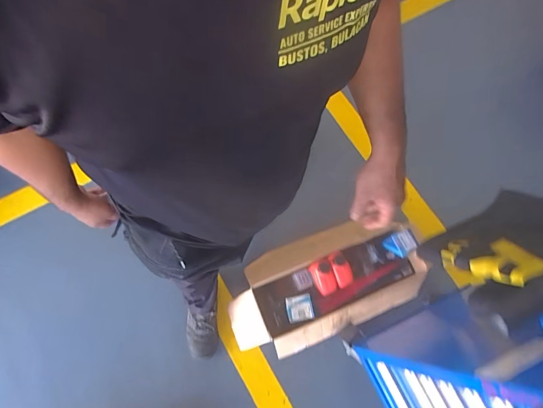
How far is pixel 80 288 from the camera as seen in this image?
61.36 inches

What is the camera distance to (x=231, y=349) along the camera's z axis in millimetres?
1345

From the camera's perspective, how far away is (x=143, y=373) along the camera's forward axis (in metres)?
1.45

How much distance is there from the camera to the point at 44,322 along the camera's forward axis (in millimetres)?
1464

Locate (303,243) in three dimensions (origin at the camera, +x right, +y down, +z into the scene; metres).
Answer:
(0.121, 0.150, 1.428)

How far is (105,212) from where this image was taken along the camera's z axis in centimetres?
71.3

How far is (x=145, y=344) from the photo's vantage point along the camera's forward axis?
152.0 centimetres

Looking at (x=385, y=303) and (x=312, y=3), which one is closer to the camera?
(x=312, y=3)

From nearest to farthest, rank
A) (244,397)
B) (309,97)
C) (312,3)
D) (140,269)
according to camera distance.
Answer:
(312,3)
(309,97)
(244,397)
(140,269)

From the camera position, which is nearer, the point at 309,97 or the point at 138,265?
the point at 309,97

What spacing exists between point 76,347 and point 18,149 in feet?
4.14

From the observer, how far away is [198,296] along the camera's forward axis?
1.20m

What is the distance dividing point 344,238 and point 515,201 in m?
0.70

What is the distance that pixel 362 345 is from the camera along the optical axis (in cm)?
124.1

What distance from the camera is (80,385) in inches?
54.35

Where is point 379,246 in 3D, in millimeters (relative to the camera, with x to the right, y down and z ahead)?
(395, 156, 1379)

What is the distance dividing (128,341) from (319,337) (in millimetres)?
810

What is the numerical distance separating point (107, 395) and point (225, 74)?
1501mm

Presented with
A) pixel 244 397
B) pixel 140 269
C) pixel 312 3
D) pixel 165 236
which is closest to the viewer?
pixel 312 3

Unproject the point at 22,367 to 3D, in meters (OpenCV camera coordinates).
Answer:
(-0.981, 0.641, 1.393)

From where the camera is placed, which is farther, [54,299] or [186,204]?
[54,299]

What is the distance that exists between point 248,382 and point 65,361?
29.08 inches

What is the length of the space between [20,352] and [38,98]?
1590mm
